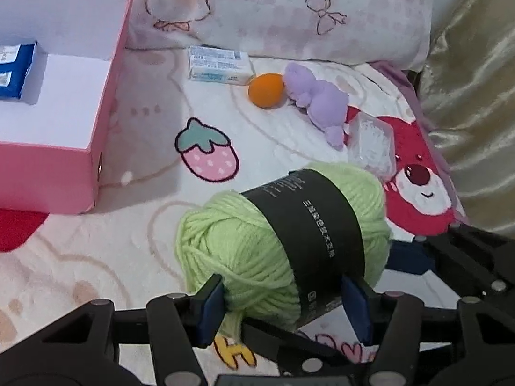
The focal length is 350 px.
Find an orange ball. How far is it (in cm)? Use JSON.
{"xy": [266, 91], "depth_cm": 40.8}
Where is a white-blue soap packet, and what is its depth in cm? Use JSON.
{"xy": [221, 64], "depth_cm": 39.7}
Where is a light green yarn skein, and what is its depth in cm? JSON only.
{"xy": [279, 237], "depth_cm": 14.1}
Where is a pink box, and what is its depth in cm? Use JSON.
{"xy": [17, 172], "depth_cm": 19.8}
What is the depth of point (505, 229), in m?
0.656
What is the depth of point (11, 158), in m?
0.183
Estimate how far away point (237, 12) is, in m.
0.399
